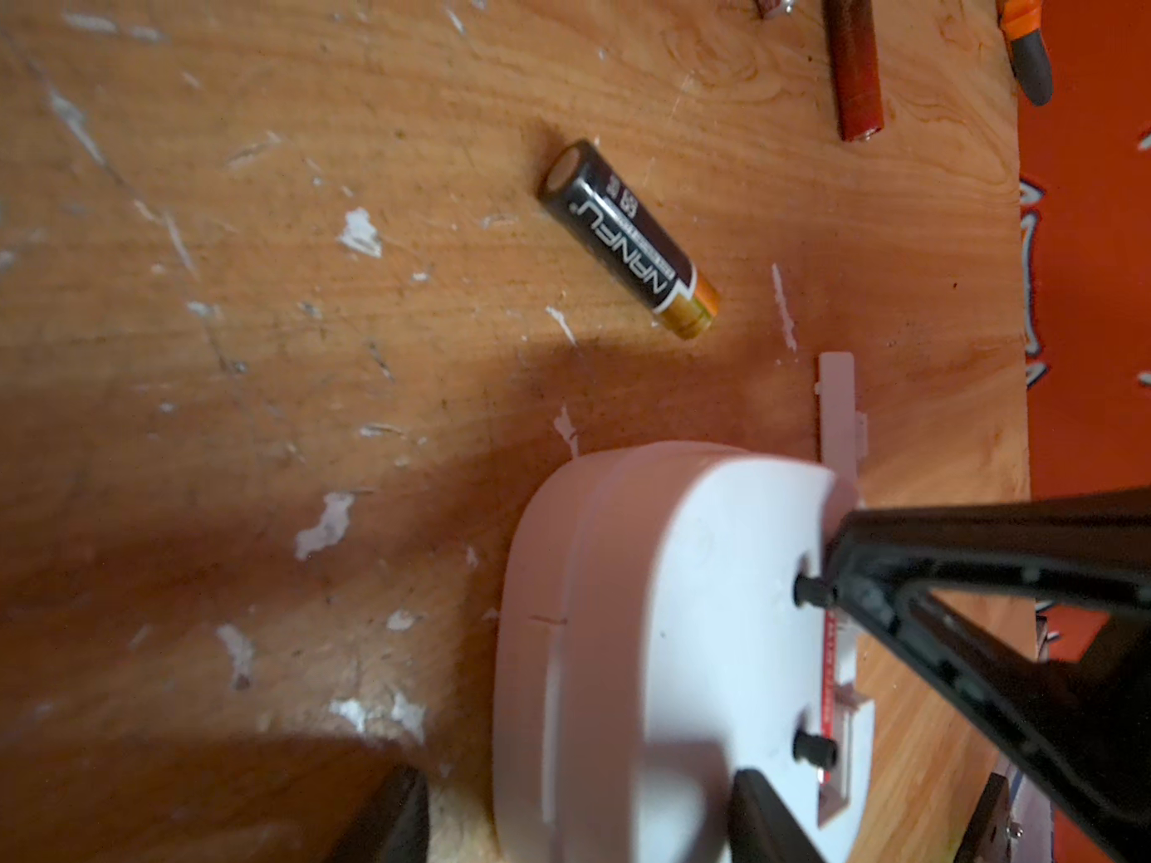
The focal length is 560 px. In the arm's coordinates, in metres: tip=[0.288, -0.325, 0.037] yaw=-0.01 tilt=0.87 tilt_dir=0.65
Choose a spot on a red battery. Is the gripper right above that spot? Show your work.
Red battery: at (828, 682)
Spot straight below the gripper: (584, 798)
Gap right in the picture ≈ 0.052 m
Gap up in the picture ≈ 0.012 m
Picture right, in the arm's axes = (cos(yaw), sin(yaw)) = (cos(-0.01), sin(-0.01)) = (1.000, -0.010)
Picture up, in the arm's axes = (-sin(yaw), cos(yaw)) = (0.010, 1.000)
Move = gap right · picture right + gap up · picture up = 0.052 · (1.000, -0.010) + 0.012 · (0.010, 1.000) = (0.052, 0.011) m
Goal = tip + move = (0.288, -0.325) + (0.052, 0.011) = (0.340, -0.314) m
Distance to move = √(0.052² + 0.011²) = 0.053 m
Lined up (within 0.02 m)? 0.053 ≥ 0.02, so no
